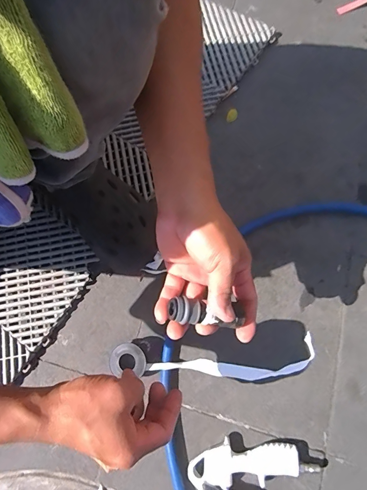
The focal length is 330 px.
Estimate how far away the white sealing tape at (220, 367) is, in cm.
50.9
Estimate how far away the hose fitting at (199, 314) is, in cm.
32.7
